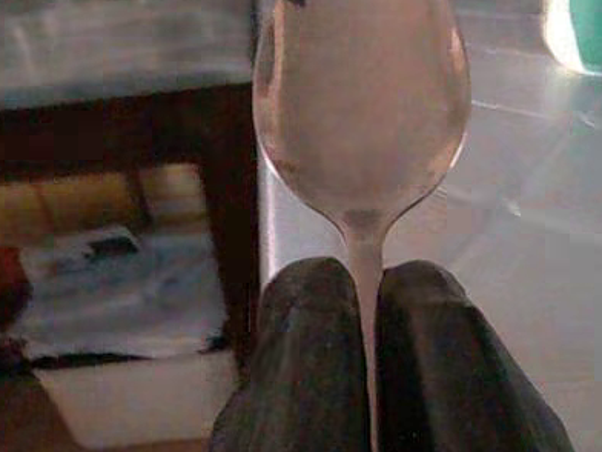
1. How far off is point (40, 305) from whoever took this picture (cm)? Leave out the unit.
97.6
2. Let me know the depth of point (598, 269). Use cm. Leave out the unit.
21.0
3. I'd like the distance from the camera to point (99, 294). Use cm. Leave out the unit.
98.3
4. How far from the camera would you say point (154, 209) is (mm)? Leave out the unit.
1097
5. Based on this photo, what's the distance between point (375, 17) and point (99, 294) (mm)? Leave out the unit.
934
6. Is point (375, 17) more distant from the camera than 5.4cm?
yes
